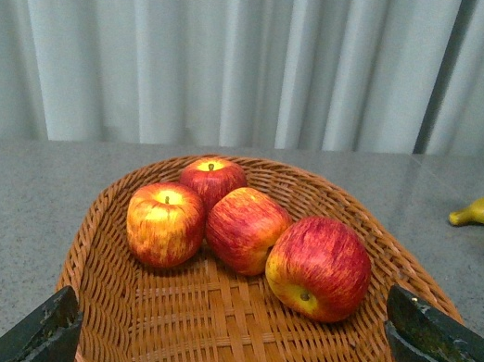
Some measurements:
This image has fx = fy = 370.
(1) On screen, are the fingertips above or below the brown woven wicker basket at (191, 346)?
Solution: above
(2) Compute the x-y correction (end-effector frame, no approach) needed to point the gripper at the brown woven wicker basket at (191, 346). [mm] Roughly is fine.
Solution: left: 10, then down: 137
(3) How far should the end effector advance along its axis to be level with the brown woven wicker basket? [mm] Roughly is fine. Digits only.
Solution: 97
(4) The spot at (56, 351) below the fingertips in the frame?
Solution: yes
